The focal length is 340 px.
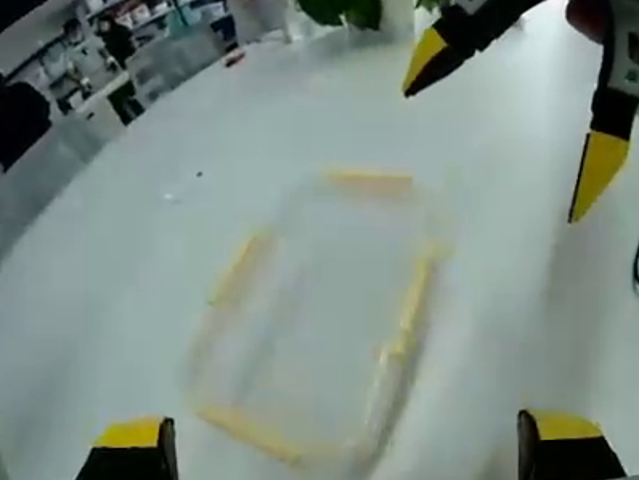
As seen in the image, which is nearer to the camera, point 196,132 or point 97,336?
point 97,336

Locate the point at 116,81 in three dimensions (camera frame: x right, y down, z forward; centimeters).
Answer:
(-169.3, -132.4, 222.7)

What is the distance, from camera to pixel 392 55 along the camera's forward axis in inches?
23.77

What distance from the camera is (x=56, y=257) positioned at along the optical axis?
1.544 feet

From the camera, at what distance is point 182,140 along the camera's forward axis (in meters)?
0.588

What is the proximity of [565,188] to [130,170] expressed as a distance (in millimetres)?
689

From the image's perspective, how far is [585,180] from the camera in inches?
4.83

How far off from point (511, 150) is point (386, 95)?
0.221 meters

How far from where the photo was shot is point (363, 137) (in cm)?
40.4

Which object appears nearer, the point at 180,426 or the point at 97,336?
the point at 180,426

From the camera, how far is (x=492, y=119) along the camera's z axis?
0.367m

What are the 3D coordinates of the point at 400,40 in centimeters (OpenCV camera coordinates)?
(17.4, -45.7, 66.7)

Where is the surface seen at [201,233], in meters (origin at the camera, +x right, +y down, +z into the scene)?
(-0.132, -0.008, 0.365)

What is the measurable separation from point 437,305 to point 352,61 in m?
0.571

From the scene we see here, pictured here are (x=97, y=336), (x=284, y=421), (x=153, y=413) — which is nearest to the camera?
(x=284, y=421)

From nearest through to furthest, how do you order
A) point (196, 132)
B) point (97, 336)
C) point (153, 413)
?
point (153, 413)
point (97, 336)
point (196, 132)

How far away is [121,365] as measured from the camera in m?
0.272

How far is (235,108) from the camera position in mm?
613

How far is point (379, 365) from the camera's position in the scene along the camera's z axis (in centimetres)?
21.1

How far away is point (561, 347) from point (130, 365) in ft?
1.159

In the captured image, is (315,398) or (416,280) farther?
(416,280)

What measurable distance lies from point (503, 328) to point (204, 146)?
0.500 metres

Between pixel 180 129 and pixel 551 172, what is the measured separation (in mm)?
649
